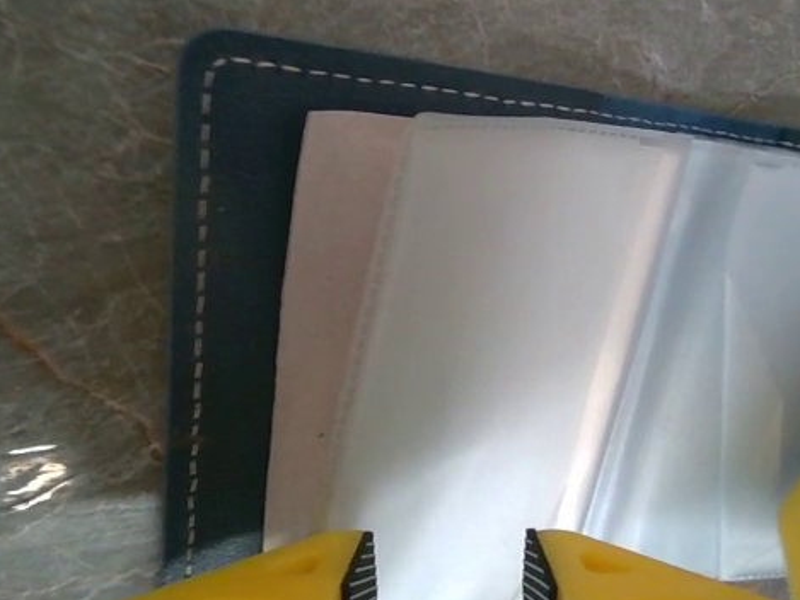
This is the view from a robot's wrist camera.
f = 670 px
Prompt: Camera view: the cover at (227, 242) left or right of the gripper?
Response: left

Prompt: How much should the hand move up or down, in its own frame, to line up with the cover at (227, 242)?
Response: 4.2 cm up

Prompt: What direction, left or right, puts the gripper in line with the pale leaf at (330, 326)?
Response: left

